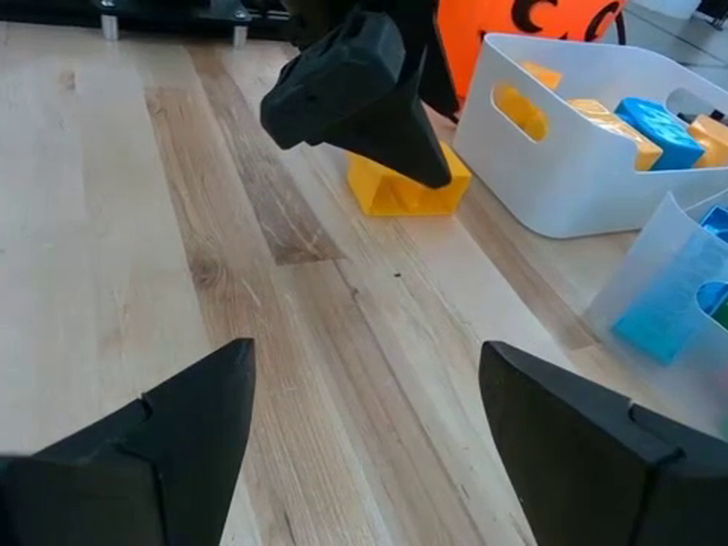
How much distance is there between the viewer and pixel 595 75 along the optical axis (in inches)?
16.74

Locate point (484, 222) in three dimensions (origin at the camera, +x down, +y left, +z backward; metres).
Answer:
(-0.034, -0.079, -0.337)

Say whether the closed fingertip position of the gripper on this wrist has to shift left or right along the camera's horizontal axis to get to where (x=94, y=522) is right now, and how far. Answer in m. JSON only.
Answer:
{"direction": "left", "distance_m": 0.027}

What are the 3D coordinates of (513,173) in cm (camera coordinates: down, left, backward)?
(-6.7, -9.9, -34.1)

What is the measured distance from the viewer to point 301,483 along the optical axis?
0.180 meters

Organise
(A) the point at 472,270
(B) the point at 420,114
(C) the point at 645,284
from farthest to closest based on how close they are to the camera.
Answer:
(A) the point at 472,270, (C) the point at 645,284, (B) the point at 420,114

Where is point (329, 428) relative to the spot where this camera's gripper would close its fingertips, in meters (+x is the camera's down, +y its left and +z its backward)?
(0.043, 0.016, -0.089)

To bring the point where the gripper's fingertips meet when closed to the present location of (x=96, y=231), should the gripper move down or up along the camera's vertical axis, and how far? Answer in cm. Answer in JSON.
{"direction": "up", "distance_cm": 4.0}

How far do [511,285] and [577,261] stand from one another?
66mm

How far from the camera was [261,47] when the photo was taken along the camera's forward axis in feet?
1.465

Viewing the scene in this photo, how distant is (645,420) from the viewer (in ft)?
0.238

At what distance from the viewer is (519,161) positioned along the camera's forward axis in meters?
0.335

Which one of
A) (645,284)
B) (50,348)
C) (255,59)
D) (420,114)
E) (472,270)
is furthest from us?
(255,59)

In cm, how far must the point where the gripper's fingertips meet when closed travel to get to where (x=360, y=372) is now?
11.6

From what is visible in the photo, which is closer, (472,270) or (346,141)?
(346,141)

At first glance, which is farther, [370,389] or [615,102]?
[615,102]

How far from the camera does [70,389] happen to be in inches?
7.03

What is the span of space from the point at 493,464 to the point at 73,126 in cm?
30.0

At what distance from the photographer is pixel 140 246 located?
23.8 centimetres

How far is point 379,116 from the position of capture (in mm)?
222

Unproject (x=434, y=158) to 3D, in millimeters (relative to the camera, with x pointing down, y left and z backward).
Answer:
(-55, -33, -242)

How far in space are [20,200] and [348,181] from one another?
187 mm

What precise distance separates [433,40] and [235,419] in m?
0.261

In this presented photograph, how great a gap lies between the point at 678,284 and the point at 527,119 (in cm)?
14.6

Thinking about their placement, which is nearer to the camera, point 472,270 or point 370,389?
point 370,389

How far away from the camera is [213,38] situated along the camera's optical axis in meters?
0.433

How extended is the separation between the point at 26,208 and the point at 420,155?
19.8 cm
